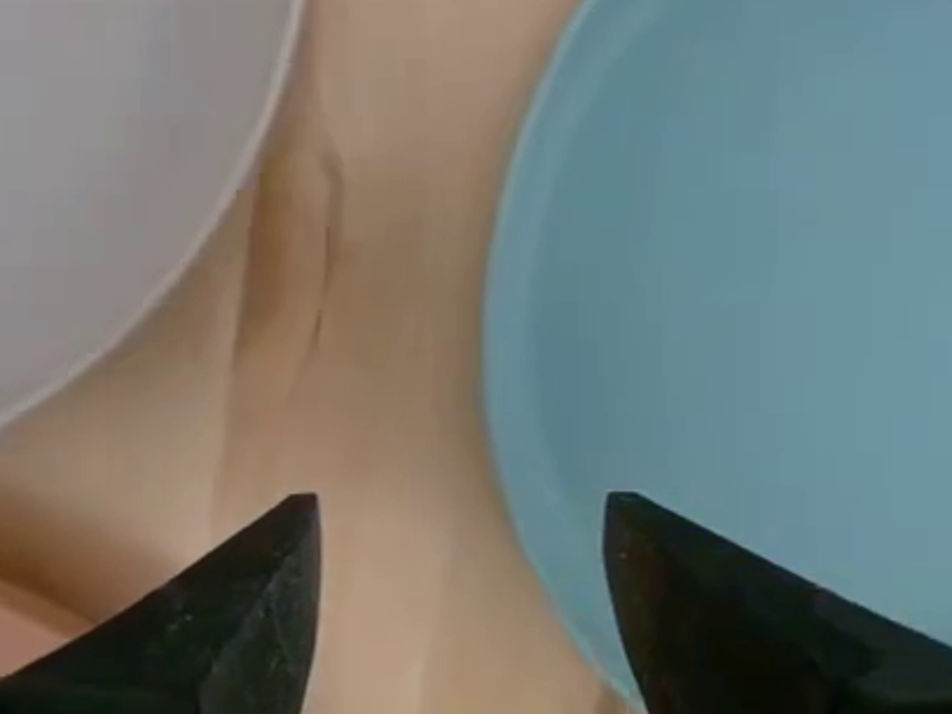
Please give the horizontal and the vertical move that line up the jaws with the teal plate at x=817, y=328. In centimeters, please.
Answer: right 6.7 and up 1.7
what depth is the teal plate at x=817, y=328 at
In centimeters, please.
Answer: 14.1
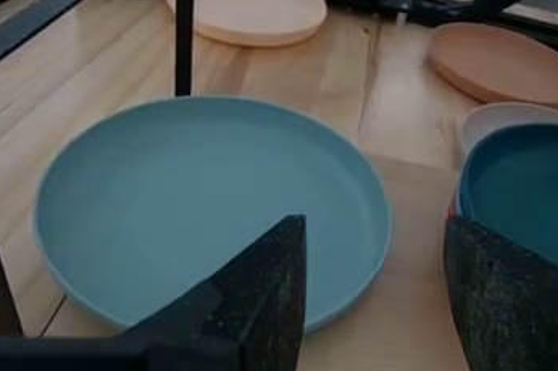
what depth is the teal plate at x=187, y=173 at
In centimeters, please.
Answer: 31.0
